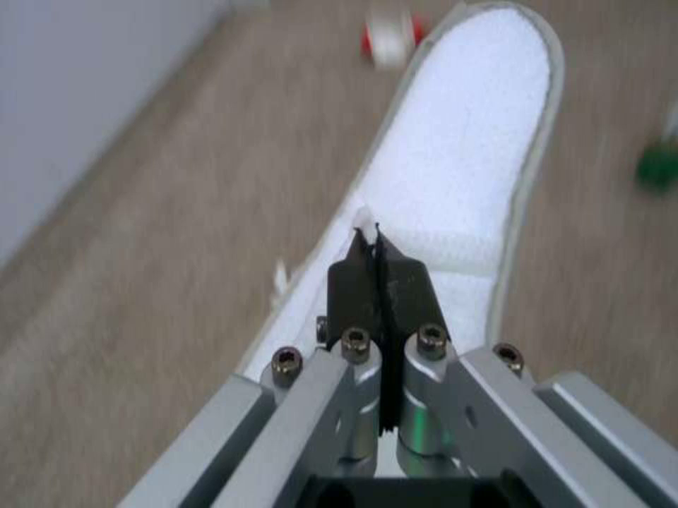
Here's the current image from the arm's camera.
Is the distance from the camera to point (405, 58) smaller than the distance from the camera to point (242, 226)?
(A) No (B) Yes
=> (A)
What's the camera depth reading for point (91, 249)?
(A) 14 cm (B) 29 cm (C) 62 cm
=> (C)
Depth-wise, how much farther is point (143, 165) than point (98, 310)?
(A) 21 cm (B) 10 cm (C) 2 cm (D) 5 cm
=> (A)
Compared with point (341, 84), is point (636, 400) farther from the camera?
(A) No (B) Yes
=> (A)
